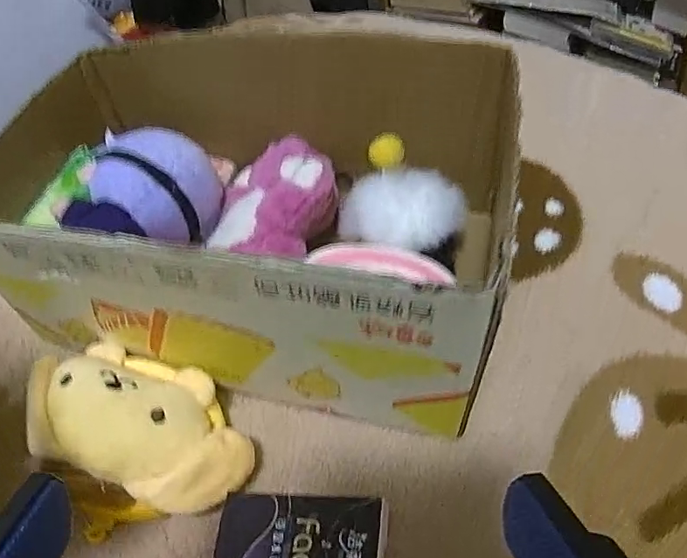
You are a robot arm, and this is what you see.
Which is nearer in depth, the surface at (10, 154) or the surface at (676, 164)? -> It looks like the surface at (10, 154) is nearer.
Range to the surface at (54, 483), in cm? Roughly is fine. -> About 9 cm.
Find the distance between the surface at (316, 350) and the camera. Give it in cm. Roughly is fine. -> Roughly 19 cm from the viewpoint.
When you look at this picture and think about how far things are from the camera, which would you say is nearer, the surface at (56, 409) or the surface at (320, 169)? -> Going with the surface at (56, 409).
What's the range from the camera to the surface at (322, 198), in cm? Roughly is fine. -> 26 cm.
